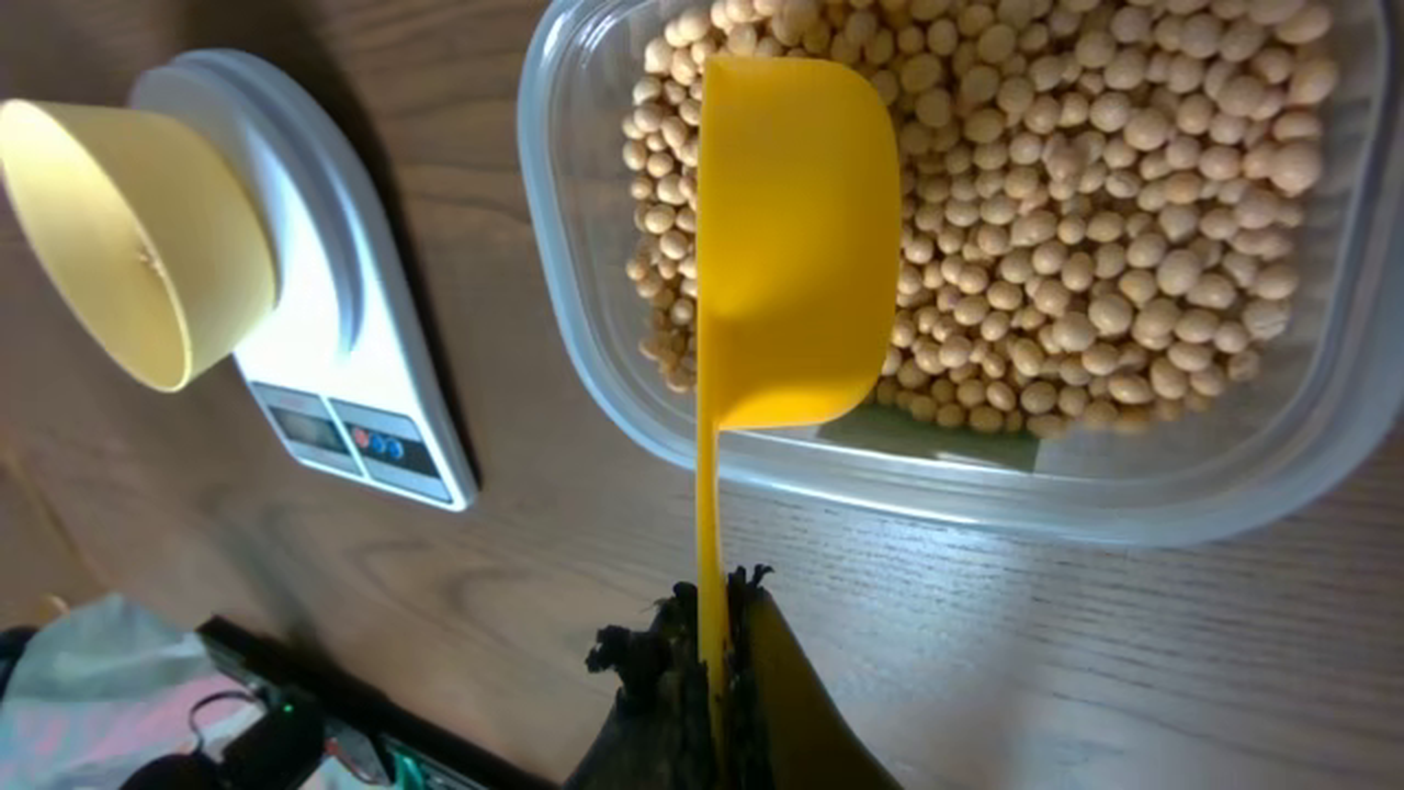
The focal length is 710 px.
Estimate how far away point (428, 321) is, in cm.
32.8
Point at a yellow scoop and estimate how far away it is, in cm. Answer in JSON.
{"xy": [797, 163], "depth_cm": 10.3}
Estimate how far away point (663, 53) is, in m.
0.154
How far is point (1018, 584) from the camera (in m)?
0.234
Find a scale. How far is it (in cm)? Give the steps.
Position in the image: (334, 354)
Edges: (213, 52), (394, 492)
Size in pixels = sqrt((394 - 213)^2 + (492 - 52)^2) = 476 px
Actual size ≈ 21.8 cm
Distance = focal length * actual size / size in pixels = 710 * 21.8 / 476 = 32.5 cm
